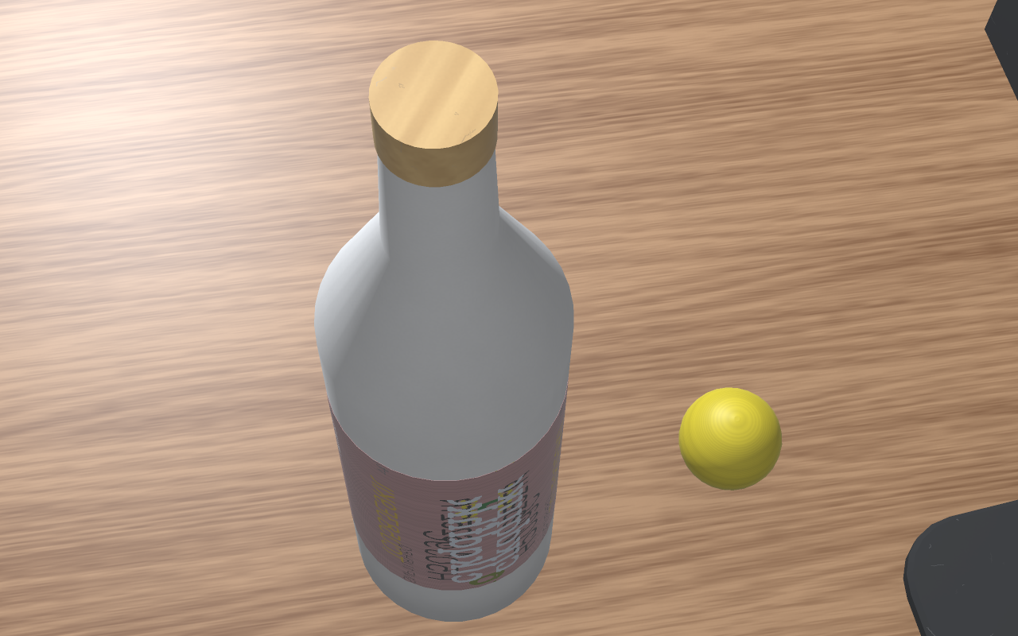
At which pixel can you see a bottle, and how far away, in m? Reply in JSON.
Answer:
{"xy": [445, 351], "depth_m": 0.459}

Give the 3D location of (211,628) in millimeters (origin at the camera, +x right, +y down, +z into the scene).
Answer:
(-113, 118, 643)

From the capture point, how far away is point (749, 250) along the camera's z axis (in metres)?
0.72

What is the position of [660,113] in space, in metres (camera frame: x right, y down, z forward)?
(0.067, -0.090, 0.749)

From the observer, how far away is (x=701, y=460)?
0.65 meters

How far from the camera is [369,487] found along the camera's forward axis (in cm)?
54.3

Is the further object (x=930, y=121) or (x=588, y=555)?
(x=930, y=121)

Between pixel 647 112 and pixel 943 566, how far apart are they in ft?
0.78

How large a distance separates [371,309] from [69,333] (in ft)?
0.91

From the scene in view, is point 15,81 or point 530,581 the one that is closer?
point 530,581

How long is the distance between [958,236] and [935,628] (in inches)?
6.98

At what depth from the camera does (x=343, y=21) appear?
769 millimetres

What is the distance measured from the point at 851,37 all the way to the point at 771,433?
21.8 centimetres

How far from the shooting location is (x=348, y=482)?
0.57 m

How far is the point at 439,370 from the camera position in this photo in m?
0.46

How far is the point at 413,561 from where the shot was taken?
23.11 inches

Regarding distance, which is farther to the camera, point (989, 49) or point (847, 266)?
point (989, 49)

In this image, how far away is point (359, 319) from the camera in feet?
1.53
